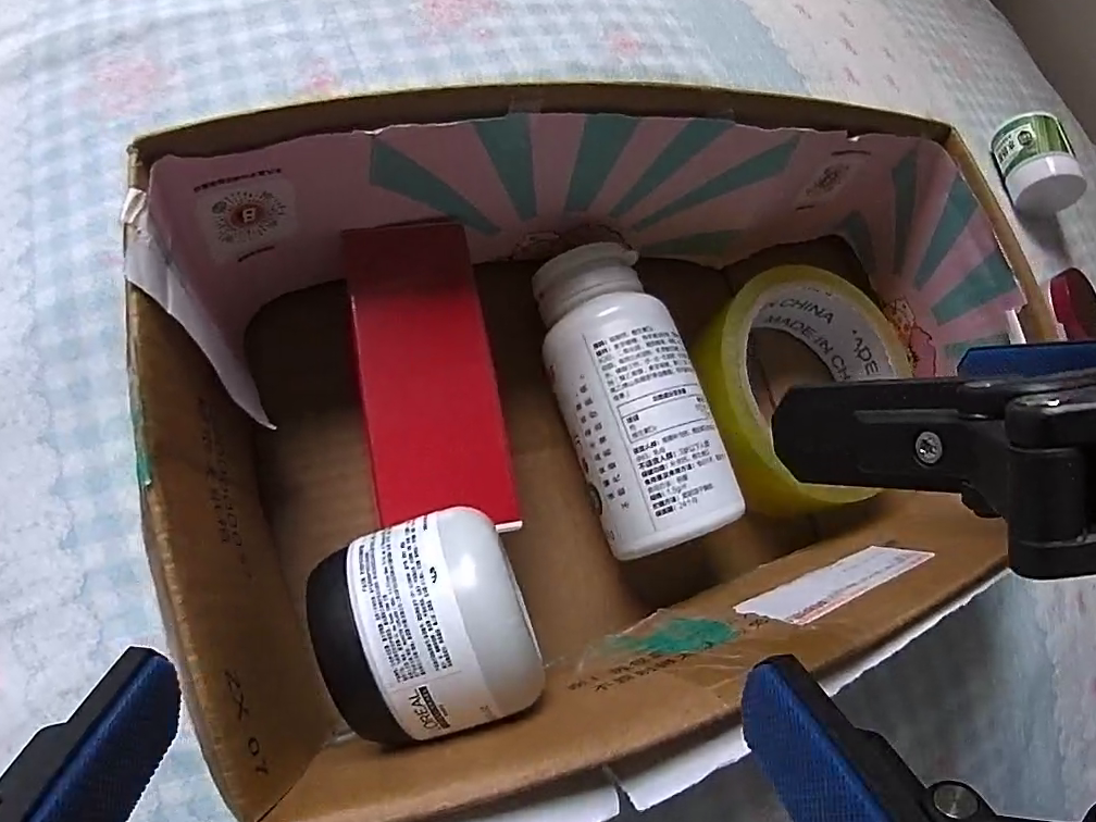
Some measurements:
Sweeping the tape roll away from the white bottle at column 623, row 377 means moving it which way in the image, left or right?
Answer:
right
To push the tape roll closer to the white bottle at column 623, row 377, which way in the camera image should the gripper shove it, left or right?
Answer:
left
